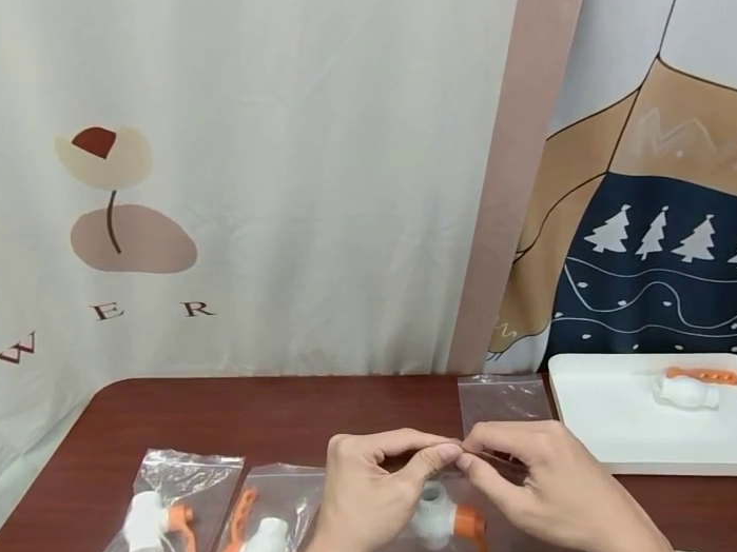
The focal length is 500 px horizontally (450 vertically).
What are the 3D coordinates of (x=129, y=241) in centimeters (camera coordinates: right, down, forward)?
(-28.1, -4.5, 60.2)

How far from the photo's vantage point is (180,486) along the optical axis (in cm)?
59.7

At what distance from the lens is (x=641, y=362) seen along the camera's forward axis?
0.676 m

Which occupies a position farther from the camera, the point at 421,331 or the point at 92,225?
the point at 421,331

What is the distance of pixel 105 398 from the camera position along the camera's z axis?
2.466ft

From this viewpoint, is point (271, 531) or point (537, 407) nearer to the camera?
point (271, 531)

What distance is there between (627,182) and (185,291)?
1.792 feet

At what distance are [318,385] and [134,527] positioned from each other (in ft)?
0.959

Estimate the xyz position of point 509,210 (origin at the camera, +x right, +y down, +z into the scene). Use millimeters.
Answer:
(155, -79, 542)

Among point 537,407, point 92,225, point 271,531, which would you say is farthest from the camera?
point 537,407

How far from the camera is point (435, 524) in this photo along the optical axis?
407 mm

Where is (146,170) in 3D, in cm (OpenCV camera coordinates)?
(-23.3, -12.3, 54.2)

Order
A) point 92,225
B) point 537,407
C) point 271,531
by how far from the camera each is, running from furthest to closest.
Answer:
1. point 537,407
2. point 92,225
3. point 271,531

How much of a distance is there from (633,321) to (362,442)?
1.538 feet

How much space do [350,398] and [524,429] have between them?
1.282 feet

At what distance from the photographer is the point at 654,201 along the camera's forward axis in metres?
0.548

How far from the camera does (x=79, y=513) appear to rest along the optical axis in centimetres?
58.6

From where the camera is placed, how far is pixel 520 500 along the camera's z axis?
1.078 ft

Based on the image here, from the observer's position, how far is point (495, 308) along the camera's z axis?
0.629 metres

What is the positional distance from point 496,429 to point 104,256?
0.508m

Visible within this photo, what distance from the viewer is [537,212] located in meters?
0.556

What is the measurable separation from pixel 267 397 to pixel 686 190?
2.005ft
